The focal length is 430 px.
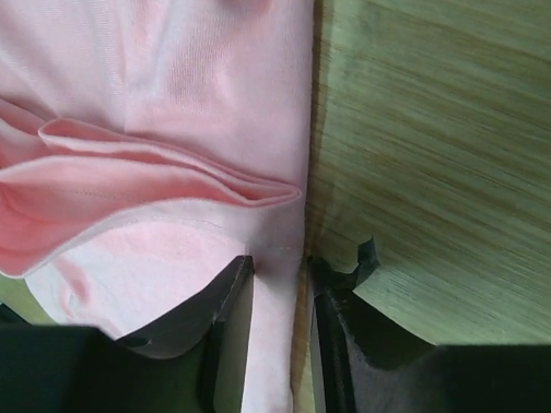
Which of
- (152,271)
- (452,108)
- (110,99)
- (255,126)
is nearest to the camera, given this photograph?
(452,108)

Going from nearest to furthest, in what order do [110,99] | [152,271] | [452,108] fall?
[452,108] < [110,99] < [152,271]

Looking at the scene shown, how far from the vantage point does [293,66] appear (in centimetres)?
10.8

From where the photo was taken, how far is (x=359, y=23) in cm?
9.7

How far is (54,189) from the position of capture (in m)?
0.179

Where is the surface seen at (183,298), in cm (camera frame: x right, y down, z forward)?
(-4.2, 4.2, 19.5)

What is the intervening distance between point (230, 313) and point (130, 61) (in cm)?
8.6

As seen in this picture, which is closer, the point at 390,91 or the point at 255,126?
the point at 390,91

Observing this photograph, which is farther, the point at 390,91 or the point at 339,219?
the point at 339,219

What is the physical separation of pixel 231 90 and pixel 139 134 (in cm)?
4.3

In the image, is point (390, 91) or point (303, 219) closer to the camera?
point (390, 91)

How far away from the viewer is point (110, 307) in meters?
0.248

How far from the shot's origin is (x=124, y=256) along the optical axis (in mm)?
199

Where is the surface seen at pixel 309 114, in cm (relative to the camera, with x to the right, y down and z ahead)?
(0.9, -2.5, 11.6)

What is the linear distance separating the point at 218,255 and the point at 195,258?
0.048ft

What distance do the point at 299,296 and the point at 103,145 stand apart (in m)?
0.090

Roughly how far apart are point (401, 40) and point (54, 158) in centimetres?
13.3

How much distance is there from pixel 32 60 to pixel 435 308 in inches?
6.59

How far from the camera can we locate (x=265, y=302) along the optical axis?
0.159 metres

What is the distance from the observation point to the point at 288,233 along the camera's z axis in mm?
137

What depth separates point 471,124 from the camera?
95 millimetres

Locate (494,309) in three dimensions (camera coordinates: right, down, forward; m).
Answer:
(0.062, 0.029, 0.119)

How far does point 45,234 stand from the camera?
191 mm
